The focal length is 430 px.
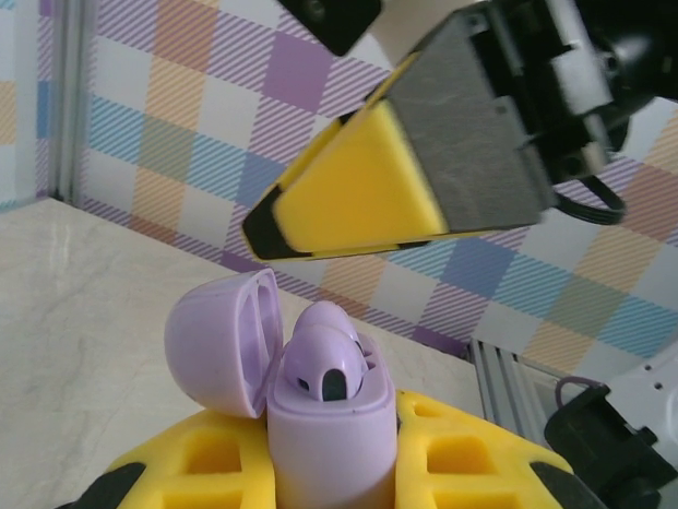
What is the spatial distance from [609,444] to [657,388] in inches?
2.33

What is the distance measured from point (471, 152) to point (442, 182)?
12 mm

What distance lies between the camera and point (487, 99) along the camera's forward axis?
11.0 cm

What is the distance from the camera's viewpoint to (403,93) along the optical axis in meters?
0.100

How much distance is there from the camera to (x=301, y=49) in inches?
23.60

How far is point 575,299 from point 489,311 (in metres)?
0.128

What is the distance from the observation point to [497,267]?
2.172 feet

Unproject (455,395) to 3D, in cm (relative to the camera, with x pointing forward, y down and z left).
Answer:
(55.9, 18.4, -15.2)

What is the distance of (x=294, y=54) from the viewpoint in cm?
60.3

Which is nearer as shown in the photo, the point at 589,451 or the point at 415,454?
the point at 415,454

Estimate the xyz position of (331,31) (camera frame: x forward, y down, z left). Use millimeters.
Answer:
(167, -87, 3)

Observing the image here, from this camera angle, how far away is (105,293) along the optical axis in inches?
20.17

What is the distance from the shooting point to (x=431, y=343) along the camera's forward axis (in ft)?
2.385

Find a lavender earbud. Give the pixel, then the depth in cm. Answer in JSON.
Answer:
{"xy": [323, 360], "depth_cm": 6.2}

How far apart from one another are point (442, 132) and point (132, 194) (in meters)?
0.731

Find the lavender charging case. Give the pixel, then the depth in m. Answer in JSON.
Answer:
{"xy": [323, 456], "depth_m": 0.058}

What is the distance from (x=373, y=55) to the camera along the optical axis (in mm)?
586

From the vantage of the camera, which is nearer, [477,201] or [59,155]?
[477,201]

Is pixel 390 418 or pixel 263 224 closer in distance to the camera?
pixel 390 418
